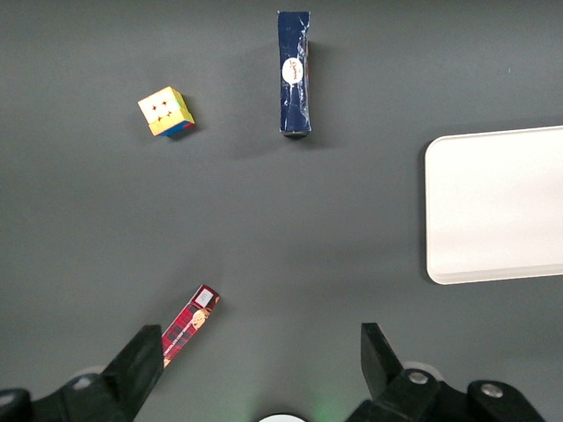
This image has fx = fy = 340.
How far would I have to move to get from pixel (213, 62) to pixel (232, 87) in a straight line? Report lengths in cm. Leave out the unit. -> 5.0
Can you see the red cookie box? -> yes
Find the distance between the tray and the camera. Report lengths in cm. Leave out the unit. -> 60.1
